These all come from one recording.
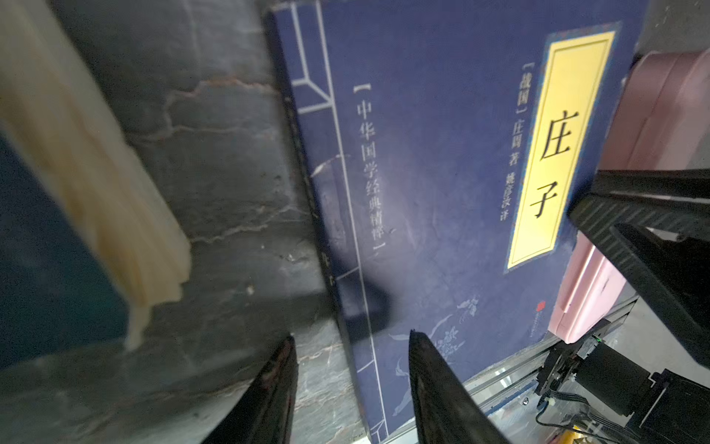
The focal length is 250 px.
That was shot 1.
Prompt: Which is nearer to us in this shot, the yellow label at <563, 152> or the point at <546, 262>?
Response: The yellow label at <563, 152>

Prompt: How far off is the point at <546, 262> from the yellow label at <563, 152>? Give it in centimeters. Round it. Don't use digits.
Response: Six centimetres

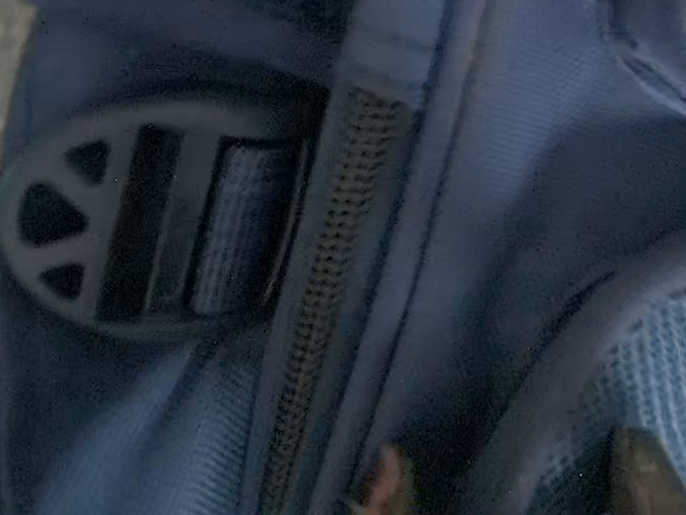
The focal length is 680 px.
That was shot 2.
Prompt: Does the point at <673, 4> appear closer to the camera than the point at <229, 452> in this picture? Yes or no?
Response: Yes

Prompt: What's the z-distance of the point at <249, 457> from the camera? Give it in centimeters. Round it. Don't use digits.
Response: Twelve centimetres

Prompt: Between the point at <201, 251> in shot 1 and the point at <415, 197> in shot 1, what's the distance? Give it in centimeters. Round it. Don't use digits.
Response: Seven centimetres

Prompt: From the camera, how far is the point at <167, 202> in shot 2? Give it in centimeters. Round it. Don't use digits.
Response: Eleven centimetres

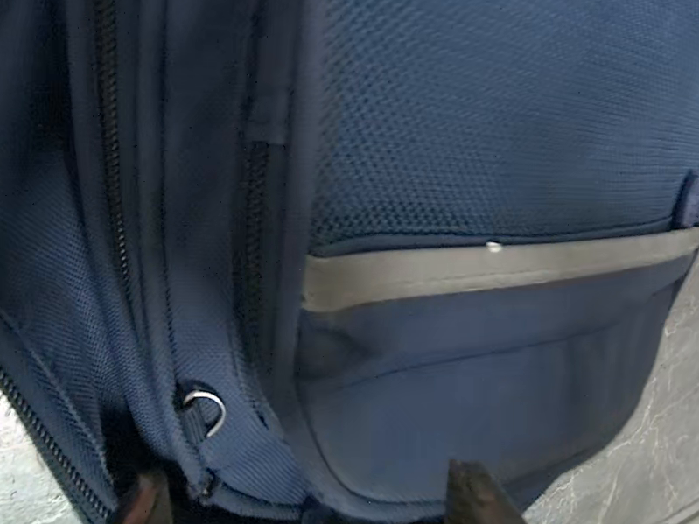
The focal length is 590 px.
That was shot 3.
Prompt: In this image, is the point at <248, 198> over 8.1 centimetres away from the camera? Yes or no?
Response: Yes

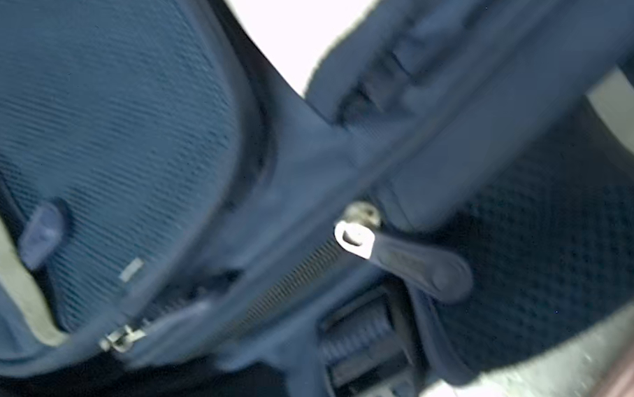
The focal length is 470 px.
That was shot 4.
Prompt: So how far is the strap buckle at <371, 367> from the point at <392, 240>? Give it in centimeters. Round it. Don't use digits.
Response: Four centimetres

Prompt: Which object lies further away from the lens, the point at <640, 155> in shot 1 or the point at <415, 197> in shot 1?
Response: The point at <640, 155> in shot 1

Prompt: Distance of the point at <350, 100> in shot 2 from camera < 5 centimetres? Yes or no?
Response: No

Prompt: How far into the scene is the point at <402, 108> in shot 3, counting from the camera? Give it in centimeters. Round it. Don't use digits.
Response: Eleven centimetres

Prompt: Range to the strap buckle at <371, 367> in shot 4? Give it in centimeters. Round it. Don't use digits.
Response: Thirteen centimetres

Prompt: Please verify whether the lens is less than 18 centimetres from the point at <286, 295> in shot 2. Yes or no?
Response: Yes

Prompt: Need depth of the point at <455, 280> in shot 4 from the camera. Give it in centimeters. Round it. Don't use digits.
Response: Twelve centimetres

